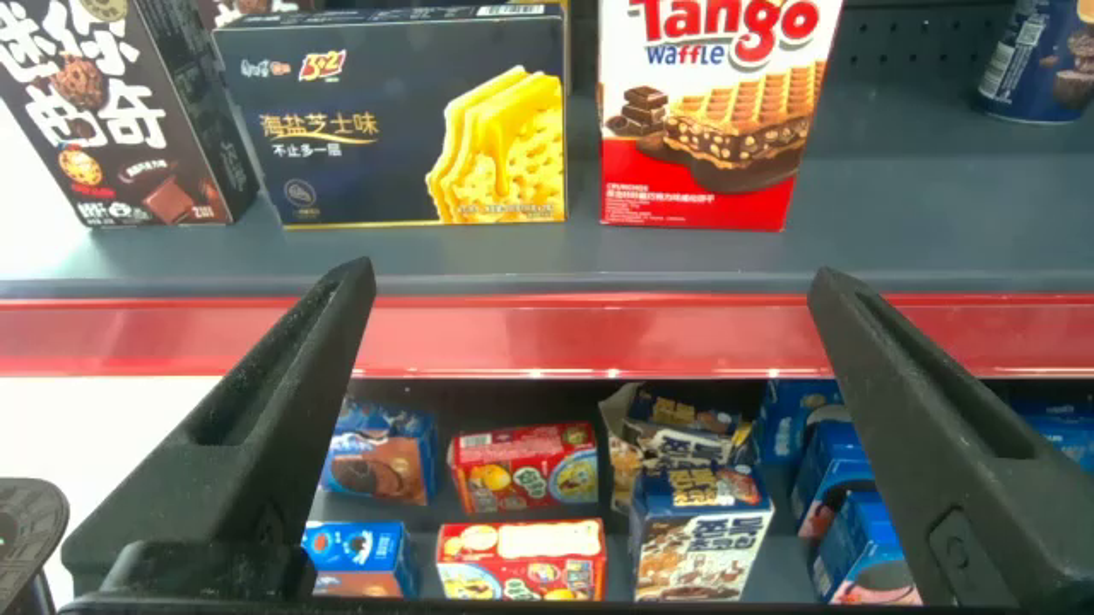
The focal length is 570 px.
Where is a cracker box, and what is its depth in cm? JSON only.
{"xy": [537, 561], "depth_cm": 50.7}
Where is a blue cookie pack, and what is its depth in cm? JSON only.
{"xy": [359, 552], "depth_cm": 50.8}
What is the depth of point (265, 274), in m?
0.29
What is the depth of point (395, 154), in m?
0.29
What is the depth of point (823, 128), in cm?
40.8
